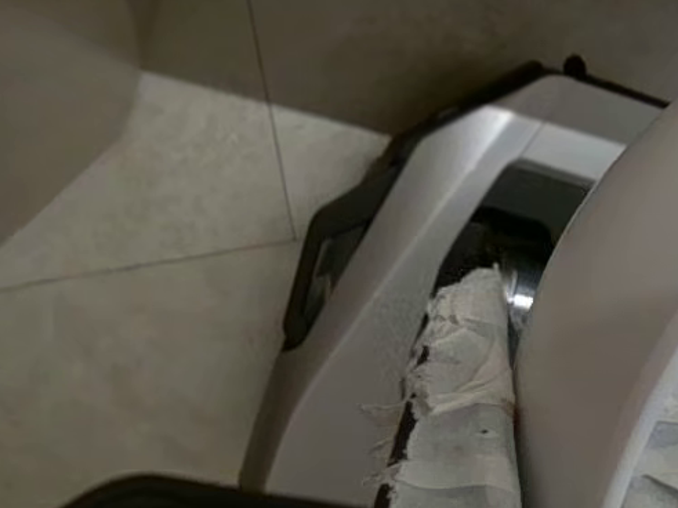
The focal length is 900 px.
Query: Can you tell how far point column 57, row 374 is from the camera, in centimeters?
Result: Approximately 121.8 centimeters
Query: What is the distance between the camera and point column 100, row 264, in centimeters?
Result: Approximately 117.7 centimeters
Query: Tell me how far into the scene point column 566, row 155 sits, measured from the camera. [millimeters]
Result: Approximately 902 millimeters
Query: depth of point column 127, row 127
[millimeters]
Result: Approximately 1132 millimeters
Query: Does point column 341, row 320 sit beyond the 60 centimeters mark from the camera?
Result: Yes
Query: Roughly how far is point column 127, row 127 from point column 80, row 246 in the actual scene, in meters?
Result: Approximately 0.160 meters
